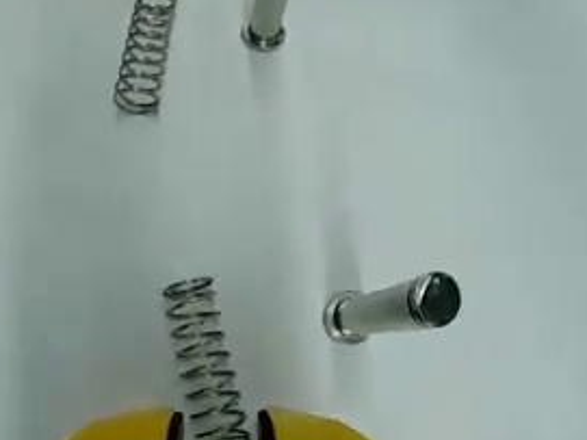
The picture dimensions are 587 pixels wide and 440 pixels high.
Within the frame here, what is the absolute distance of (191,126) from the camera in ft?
0.494

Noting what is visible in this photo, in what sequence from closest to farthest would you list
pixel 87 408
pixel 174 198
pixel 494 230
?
pixel 87 408
pixel 174 198
pixel 494 230

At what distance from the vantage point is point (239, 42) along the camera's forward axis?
6.49 inches

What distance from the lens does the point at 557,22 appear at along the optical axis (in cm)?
21.9

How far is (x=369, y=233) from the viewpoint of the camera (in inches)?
6.02

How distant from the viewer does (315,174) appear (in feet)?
0.508

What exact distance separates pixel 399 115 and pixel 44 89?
133mm

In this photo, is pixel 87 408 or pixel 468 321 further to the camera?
pixel 468 321

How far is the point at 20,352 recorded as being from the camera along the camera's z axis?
117 mm

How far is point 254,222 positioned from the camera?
0.146 m

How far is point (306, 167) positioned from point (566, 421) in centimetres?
14.8

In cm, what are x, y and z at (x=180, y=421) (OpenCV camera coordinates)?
(-2.6, 5.0, 10.4)

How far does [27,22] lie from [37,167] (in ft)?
0.224

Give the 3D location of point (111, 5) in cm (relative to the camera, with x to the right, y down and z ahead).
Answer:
(-7.0, -8.7, 15.9)

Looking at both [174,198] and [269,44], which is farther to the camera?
[269,44]

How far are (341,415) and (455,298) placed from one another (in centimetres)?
6.5

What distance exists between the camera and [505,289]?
0.159 m

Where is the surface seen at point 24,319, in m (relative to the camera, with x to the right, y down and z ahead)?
(-0.081, 0.031, 0.121)

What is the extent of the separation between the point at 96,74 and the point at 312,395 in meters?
0.133

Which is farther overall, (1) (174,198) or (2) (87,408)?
(1) (174,198)

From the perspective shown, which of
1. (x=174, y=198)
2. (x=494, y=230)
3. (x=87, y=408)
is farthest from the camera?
(x=494, y=230)

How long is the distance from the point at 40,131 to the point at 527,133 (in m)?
0.198

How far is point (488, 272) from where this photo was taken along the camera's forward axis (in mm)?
159
